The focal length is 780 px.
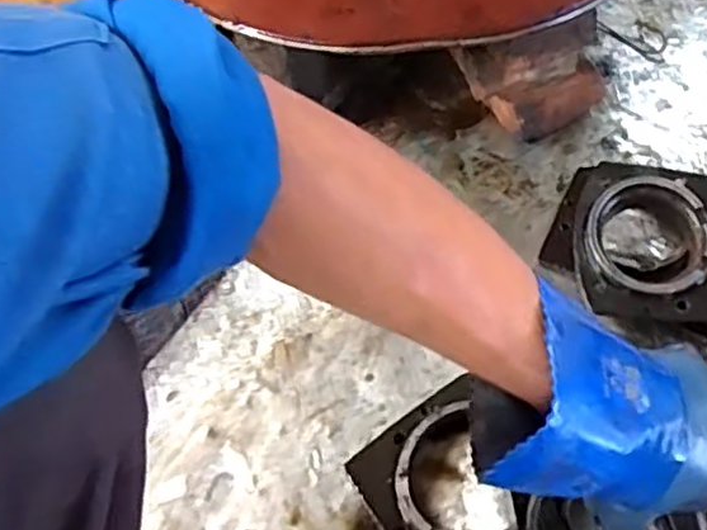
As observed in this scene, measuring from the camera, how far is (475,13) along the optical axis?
2.067ft

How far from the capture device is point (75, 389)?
0.278 meters

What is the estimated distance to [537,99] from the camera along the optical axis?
77.2 cm

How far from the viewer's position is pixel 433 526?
2.031 feet

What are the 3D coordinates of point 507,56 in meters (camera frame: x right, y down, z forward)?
(0.149, -0.203, 0.723)

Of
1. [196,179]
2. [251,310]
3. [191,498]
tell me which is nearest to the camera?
[196,179]

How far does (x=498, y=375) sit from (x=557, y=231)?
38.2 cm

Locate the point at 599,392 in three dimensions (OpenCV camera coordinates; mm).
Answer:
(125, 64, 385)

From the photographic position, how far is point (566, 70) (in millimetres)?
770

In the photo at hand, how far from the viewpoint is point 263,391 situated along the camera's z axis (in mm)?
713

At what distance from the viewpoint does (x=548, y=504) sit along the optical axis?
0.535 m

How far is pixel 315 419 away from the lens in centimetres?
69.5

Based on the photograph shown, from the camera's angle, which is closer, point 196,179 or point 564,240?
point 196,179

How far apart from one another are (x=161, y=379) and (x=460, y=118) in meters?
0.393

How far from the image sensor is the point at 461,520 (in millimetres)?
633

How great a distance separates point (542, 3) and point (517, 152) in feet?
0.682

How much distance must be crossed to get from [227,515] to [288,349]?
14.0 centimetres

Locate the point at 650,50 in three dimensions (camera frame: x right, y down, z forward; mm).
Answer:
(354, -257, 859)

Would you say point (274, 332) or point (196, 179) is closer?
point (196, 179)

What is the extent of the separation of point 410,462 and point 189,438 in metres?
0.184

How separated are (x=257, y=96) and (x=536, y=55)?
49.3 cm

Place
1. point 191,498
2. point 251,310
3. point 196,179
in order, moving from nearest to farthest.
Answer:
1. point 196,179
2. point 191,498
3. point 251,310
